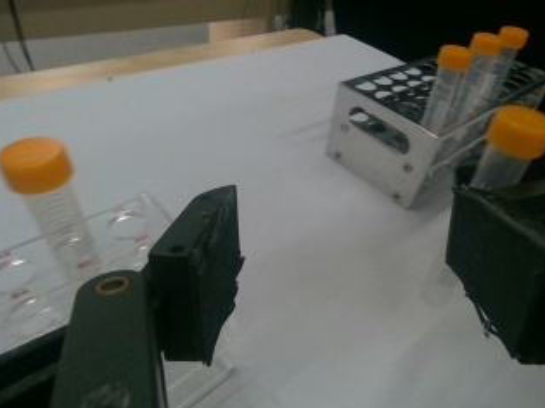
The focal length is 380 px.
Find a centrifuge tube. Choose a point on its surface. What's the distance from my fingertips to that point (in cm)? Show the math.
Where the fingertips would meet: at (339, 214), depth ≈ 11.2 cm
Centrifuge tube: at (521, 130), depth ≈ 13.0 cm
Forward = object depth - fingertip depth = 13.0 - 11.2 = 1.8 cm
Right of the fingertips ≈ 6.5 cm
Down from the fingertips ≈ -2.9 cm
Total distance = √(forward² + right² + down²) = √(1.8² + 6.5² + (-2.9)²) = 7.3 cm
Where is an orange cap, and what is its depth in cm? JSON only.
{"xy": [35, 165], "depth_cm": 12.6}
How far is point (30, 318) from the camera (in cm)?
14.1
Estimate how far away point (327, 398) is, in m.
0.20
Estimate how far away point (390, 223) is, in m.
0.31
